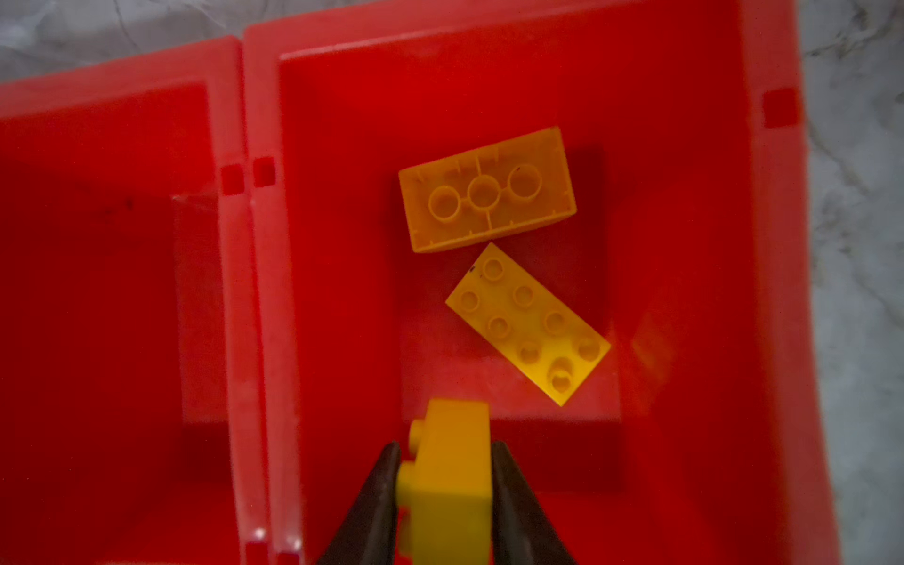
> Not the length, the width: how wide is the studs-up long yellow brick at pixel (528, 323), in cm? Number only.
3.0
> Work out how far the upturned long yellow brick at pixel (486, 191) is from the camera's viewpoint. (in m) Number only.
0.122
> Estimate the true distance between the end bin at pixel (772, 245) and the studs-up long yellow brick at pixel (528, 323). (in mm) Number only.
76
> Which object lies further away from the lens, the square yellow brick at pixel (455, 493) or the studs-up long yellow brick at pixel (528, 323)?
studs-up long yellow brick
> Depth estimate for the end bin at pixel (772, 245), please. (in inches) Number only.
2.5
